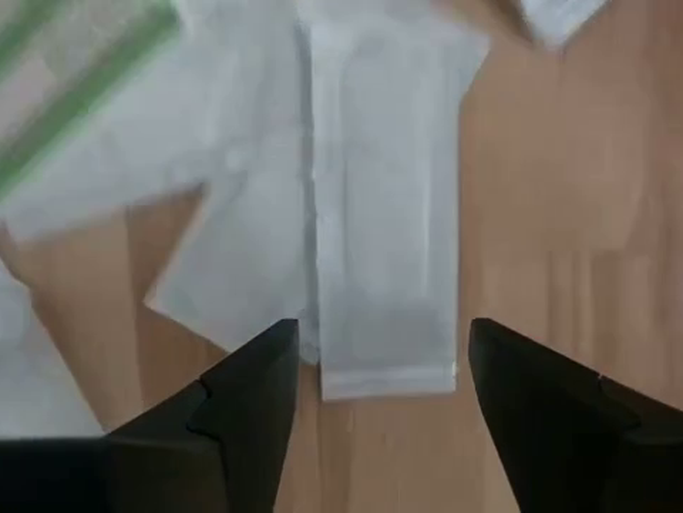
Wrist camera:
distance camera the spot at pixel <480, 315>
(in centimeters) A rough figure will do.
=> 12 centimeters or so.
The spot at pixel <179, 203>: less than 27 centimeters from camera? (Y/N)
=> Y.
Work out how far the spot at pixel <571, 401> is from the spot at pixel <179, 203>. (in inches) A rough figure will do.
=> 4 inches or so.
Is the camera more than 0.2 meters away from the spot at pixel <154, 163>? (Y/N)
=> N.
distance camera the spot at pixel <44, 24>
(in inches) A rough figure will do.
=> Its depth is about 4 inches.
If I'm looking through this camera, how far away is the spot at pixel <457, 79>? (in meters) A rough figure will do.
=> The spot at pixel <457, 79> sits about 0.11 meters away.
